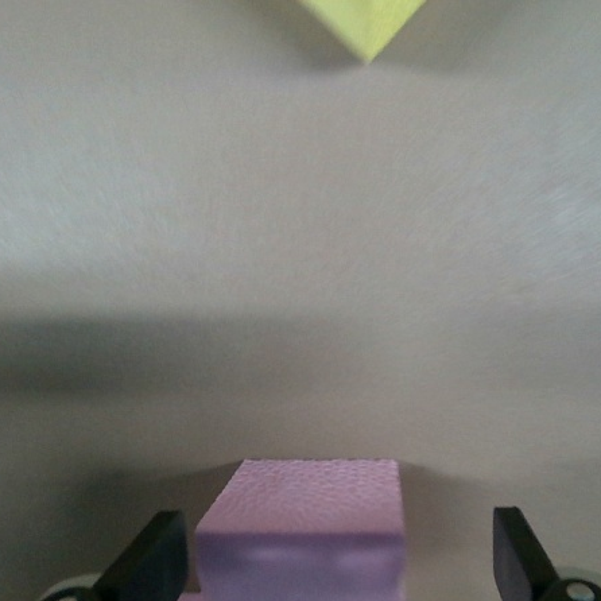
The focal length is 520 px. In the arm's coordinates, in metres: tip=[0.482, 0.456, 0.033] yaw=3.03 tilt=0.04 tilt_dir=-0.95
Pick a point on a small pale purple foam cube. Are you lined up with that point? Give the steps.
Small pale purple foam cube: pixel (299, 542)
Where the gripper would land: (341, 515)
Offset right in the picture ≈ -0.009 m
Offset up in the picture ≈ 0.003 m
Picture right, in the arm's axes = (cos(yaw), sin(yaw)) = (cos(3.03), sin(3.03)) = (-0.994, 0.111)
Picture up, in the arm's axes = (-sin(yaw), cos(yaw)) = (-0.111, -0.994)
Move = offset right × picture right + offset up × picture up = -0.009 × (-0.994, 0.111) + 0.003 × (-0.111, -0.994) = (0.009, -0.004) m
New position = tip + move = (0.482, 0.456) + (0.009, -0.004) = (0.491, 0.452) m
Distance to move = √(0.009² + (-0.004)²) = 0.010 m
Lined up (within 0.02 m)? 0.010 < 0.02, so yes
